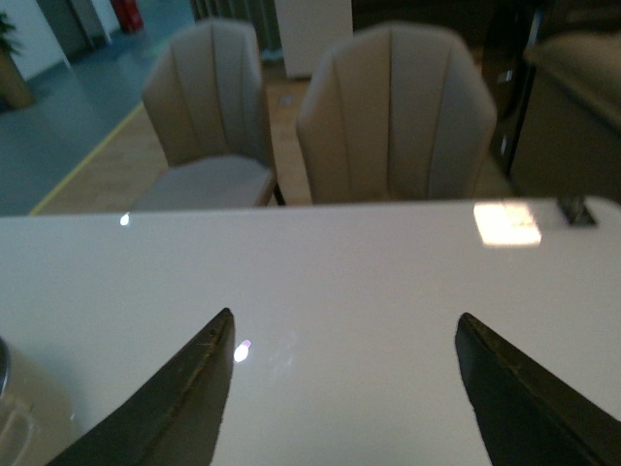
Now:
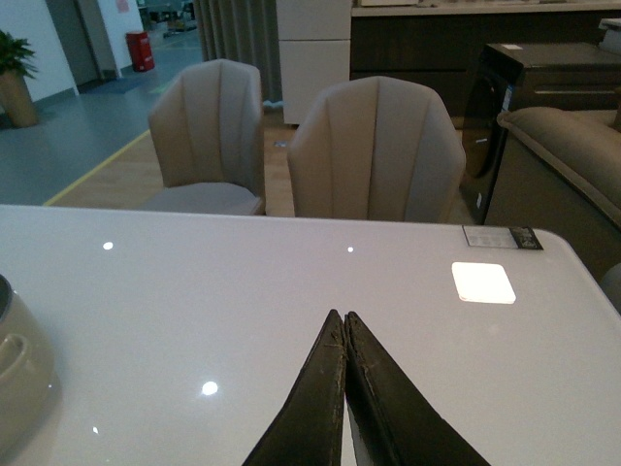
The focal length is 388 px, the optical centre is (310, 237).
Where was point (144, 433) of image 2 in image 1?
out of view
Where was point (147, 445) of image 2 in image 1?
out of view
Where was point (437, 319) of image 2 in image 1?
hidden
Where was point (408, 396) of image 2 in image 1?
on the gripper
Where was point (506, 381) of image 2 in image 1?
hidden
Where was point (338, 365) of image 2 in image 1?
on the gripper
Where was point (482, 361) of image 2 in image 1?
hidden
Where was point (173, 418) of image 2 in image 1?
out of view
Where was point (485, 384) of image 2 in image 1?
hidden
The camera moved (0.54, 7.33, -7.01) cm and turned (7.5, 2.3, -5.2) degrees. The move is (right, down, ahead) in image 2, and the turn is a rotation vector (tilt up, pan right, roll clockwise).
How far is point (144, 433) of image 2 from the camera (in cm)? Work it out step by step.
In image 1: out of view, so can't triangulate
Depth by eye ~ 43.8 cm
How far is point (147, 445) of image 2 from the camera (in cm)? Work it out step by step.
In image 1: out of view, so can't triangulate
Depth by eye ~ 42.6 cm
